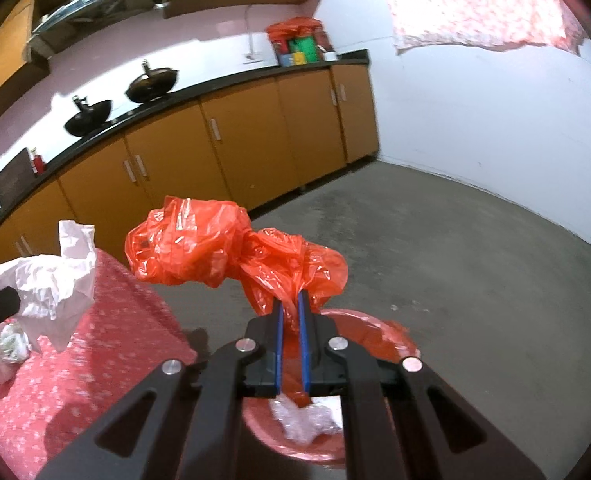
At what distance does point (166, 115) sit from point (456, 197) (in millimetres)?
1503

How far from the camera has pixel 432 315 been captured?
2.043 ft

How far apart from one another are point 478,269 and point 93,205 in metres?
1.602

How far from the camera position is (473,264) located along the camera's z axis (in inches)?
28.45

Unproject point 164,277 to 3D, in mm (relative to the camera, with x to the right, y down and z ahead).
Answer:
(-68, 20, 110)

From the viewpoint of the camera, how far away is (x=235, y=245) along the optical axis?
0.110m

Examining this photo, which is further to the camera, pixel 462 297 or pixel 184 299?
pixel 184 299

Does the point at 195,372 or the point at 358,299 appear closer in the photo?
the point at 195,372

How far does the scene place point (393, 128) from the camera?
4.691ft

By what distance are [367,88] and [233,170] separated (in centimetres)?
108.1

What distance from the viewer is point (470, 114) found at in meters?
0.917

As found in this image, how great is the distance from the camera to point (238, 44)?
4.134 feet

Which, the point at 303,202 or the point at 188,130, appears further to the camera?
the point at 303,202

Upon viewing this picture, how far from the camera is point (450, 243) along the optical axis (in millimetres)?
845

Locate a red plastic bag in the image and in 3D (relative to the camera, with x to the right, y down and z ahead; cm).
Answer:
(221, 245), at (-3.3, 0.3, 10.5)

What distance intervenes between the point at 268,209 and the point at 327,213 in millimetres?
361

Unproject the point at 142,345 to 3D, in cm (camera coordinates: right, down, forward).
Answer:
(-27.5, 19.0, 33.6)

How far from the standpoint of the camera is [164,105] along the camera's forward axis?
80.6cm
